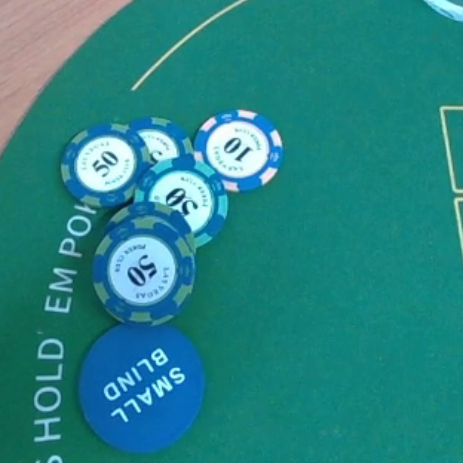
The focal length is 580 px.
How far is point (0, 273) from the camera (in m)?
0.246
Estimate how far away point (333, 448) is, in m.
0.214
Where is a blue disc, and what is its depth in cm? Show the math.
Location: (141, 380)
Edges: (79, 388), (204, 388)
Size in the image = 204 - 79 = 125 px
Actual size ~ 4.8 cm
Depth = focal length * actual size / size in the image = 580 * 4.8 / 125 = 22.3 cm
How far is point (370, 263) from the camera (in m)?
0.241
